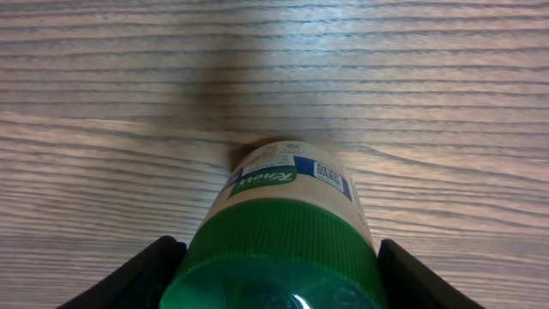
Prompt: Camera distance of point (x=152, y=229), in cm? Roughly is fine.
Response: The camera is 17 cm from point (x=152, y=229).

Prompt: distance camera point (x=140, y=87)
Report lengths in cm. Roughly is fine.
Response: Depth: 14 cm.

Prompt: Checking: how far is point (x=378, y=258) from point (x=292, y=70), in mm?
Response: About 99 mm, straight-line.

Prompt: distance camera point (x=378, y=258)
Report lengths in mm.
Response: Point (x=378, y=258) sits about 84 mm away.

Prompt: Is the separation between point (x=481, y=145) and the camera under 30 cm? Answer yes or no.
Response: Yes.

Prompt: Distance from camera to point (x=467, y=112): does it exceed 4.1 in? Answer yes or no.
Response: Yes.

